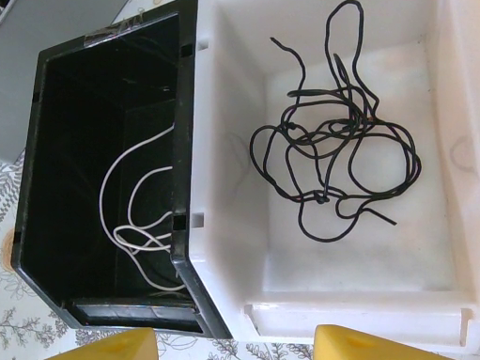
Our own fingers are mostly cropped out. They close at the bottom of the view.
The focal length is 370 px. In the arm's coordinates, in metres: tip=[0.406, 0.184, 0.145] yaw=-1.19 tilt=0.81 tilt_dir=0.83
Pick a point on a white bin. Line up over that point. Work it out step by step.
White bin: pixel (350, 312)
Where the gripper would land: (329, 321)
Gap right in the image ≈ 0.017 m
Gap up in the image ≈ 0.006 m
Image right, in the arm's axes = (cos(yaw), sin(yaw)) = (cos(-1.19), sin(-1.19)) = (0.372, -0.928)
Image up, in the arm's axes = (-sin(yaw), cos(yaw)) = (0.928, 0.372)
Move = gap right × image right + gap up × image up = 0.017 × (0.372, -0.928) + 0.006 × (0.928, 0.372) = (0.012, -0.014) m
Goal = tip + move = (0.406, 0.184) + (0.012, -0.014) = (0.418, 0.170) m
Length of the move = √(0.012² + (-0.014)²) = 0.018 m
Lined up before moving (within 0.02 m)? 0.018 < 0.02, so yes
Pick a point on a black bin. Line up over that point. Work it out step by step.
Black bin: pixel (69, 91)
Where the gripper would land: (329, 321)
Gap right in the image ≈ -0.145 m
Gap up in the image ≈ 0.149 m
Image right, in the arm's axes = (cos(yaw), sin(yaw)) = (cos(-1.19), sin(-1.19)) = (0.372, -0.928)
Image up, in the arm's axes = (-sin(yaw), cos(yaw)) = (0.928, 0.372)
Move = gap right × image right + gap up × image up = -0.145 × (0.372, -0.928) + 0.149 × (0.928, 0.372) = (0.084, 0.190) m
Goal = tip + move = (0.406, 0.184) + (0.084, 0.190) = (0.490, 0.374) m
Length of the move = √(0.084² + 0.190²) = 0.208 m
Lined up before moving (within 0.02 m)? 0.208 ≥ 0.02, so no
